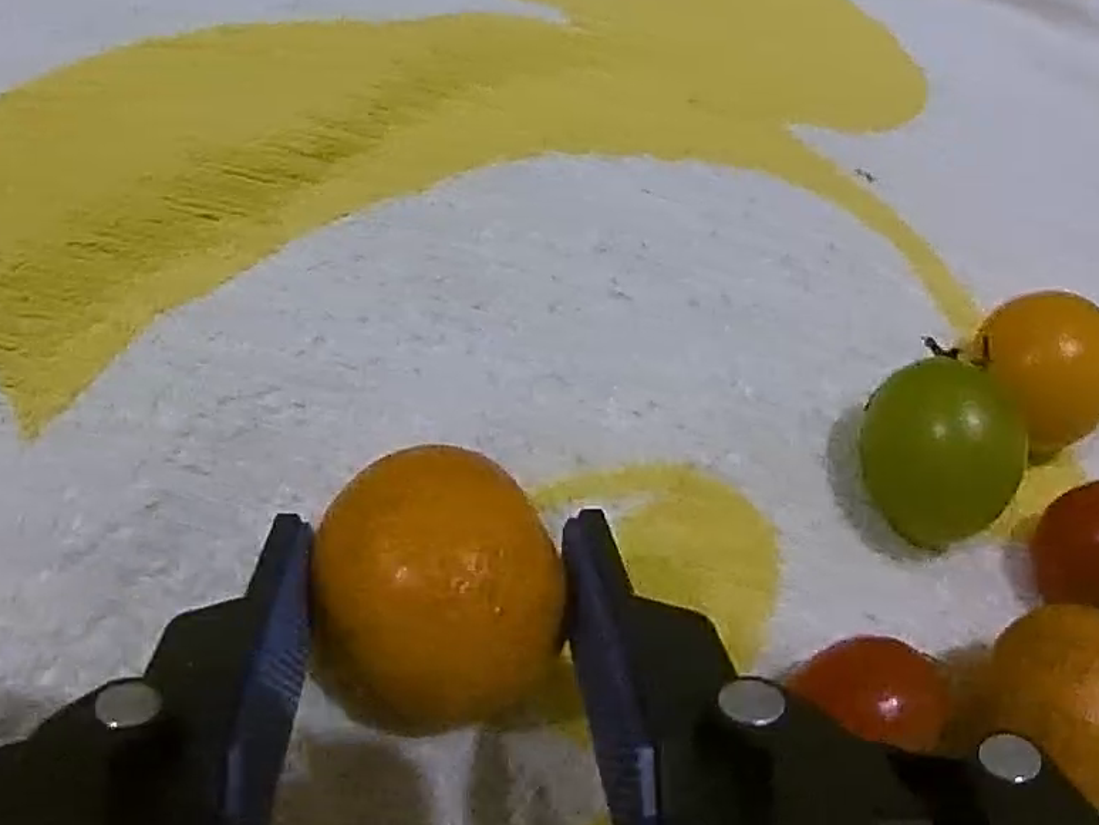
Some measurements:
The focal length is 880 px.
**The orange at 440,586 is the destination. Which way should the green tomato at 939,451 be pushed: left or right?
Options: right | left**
left

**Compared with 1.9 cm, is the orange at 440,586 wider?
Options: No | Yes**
Yes

